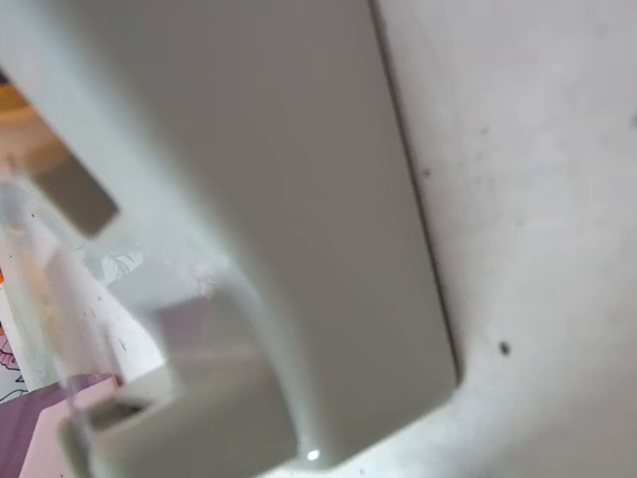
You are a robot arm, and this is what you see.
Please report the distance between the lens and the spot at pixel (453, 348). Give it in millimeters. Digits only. 68
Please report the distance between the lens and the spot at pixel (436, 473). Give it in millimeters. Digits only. 79
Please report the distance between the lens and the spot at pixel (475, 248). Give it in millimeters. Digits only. 60
